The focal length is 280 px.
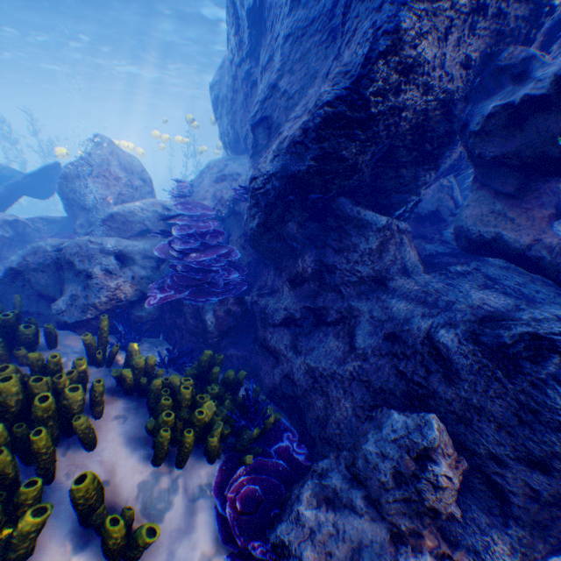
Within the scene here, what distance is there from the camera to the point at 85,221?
29.7ft

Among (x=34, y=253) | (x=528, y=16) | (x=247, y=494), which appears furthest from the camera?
(x=34, y=253)

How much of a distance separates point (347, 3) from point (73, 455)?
5887 mm

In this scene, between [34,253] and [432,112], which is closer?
[432,112]

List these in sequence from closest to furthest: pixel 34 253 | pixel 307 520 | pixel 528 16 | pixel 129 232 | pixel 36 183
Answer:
pixel 307 520
pixel 528 16
pixel 34 253
pixel 129 232
pixel 36 183

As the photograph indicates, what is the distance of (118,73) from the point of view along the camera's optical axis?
26797mm

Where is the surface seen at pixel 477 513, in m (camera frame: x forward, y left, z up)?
(2.57, -1.80, -2.13)

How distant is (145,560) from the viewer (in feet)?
7.61

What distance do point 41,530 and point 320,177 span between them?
4.25m

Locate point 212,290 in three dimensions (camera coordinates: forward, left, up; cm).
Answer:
(506, 123, -18)

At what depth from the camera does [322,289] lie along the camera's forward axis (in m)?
4.35

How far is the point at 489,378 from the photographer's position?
8.68 feet

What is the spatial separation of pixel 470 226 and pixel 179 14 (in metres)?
21.0

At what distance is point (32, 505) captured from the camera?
7.10ft

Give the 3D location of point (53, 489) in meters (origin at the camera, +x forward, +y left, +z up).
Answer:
(2.56, 2.07, -1.91)

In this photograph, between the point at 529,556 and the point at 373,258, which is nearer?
the point at 529,556

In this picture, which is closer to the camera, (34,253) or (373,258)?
(373,258)

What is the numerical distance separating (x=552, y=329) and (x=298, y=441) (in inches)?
126

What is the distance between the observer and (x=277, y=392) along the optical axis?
4410 millimetres

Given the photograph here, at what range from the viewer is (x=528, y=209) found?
139 inches

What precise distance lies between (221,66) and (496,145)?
10812mm

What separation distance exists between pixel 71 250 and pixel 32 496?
4.25 m

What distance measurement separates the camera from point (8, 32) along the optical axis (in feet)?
64.6
